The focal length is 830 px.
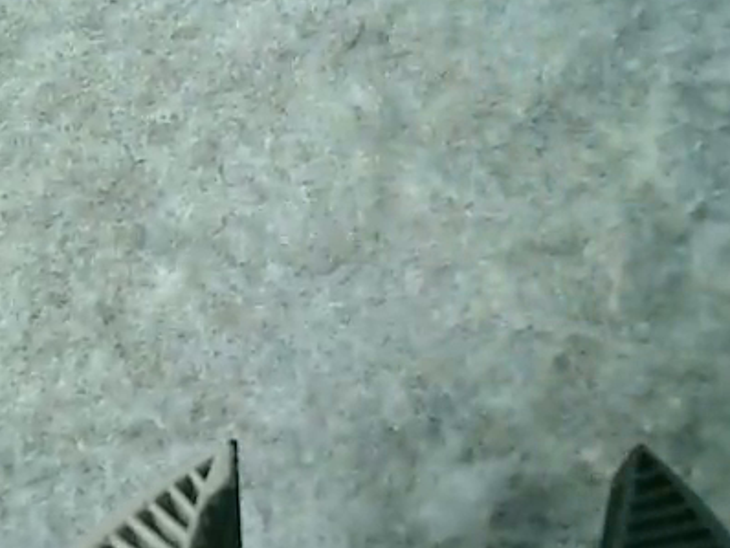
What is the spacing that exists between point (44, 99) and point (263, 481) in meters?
0.103

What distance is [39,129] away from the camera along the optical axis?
0.614 feet

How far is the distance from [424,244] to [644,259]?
0.129 feet

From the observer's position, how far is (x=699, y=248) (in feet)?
0.483

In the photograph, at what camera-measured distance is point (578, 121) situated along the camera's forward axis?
160 mm

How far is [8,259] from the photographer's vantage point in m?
0.177

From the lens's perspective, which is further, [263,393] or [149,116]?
[149,116]

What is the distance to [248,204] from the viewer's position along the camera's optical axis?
6.68 inches

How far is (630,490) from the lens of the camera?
0.359 ft

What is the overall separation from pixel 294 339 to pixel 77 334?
4.7cm

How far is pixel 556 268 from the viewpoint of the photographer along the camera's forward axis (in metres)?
0.151

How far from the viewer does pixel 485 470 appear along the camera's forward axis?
14.2 centimetres

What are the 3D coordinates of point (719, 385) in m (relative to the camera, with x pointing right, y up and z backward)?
(0.059, -0.019, -0.139)

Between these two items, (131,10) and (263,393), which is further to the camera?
(131,10)

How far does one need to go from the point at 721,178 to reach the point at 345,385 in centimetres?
7.6

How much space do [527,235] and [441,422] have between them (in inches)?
1.50

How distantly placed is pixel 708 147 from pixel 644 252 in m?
0.023

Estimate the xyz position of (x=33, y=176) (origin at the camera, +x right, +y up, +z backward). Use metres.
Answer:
(-0.074, 0.022, -0.183)

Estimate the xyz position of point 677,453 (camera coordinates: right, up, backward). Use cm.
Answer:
(5.1, -3.0, -13.7)

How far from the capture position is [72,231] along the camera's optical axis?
176 millimetres

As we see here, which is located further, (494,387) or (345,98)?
(345,98)
